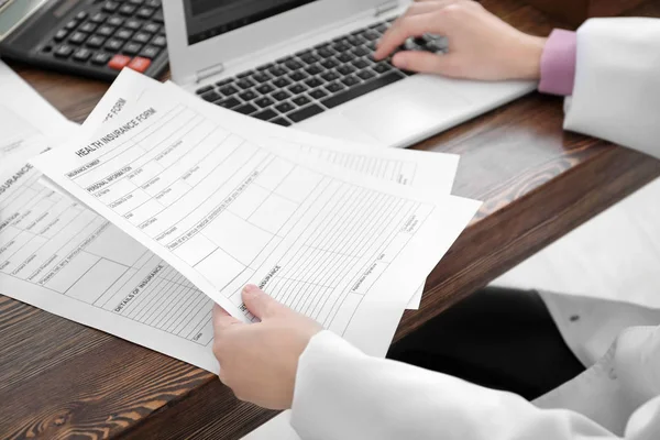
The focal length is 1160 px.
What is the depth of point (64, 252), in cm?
86.8
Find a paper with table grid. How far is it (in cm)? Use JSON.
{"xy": [261, 219], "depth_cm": 86.8}
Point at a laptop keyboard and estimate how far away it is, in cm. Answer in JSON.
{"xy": [314, 77], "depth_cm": 103.8}
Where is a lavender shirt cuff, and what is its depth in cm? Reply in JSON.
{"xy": [559, 63], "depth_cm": 102.0}
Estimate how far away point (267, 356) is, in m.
0.811
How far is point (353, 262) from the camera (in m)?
0.851
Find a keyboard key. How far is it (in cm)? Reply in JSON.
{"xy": [362, 89], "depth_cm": 103.0}
